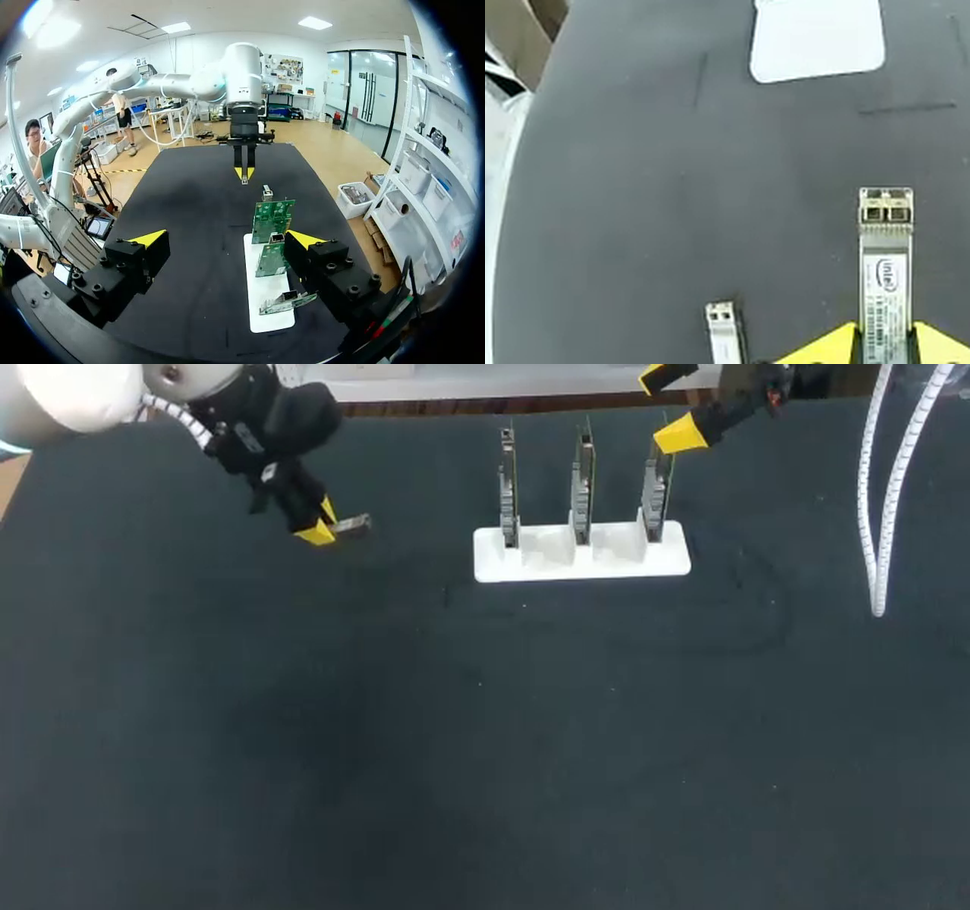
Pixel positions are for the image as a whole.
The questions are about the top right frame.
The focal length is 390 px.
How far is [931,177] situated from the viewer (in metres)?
0.168

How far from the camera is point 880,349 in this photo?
9.7 cm

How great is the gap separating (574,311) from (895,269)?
200 millimetres

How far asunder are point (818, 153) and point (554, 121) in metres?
0.221

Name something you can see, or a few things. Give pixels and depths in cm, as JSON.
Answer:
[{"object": "slim silver metal optical module", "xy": [884, 284], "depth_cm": 9.9}]

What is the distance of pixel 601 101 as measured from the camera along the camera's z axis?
0.278m

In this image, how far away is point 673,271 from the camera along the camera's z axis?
0.668ft

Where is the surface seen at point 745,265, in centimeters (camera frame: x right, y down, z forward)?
(0.7, 4.1, 18.9)

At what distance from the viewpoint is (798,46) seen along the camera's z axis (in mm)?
225

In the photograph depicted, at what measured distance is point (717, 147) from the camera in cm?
22.1

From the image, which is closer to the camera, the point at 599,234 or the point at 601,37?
the point at 599,234

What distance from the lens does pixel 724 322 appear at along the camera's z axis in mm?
174

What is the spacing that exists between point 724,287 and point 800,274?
0.129ft

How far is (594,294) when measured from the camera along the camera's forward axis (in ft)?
0.719

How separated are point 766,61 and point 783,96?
0.028 meters

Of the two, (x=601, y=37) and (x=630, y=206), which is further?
(x=601, y=37)

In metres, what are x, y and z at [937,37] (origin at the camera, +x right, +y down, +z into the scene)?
(0.120, -0.089, 0.195)

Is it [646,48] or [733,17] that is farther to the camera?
[646,48]
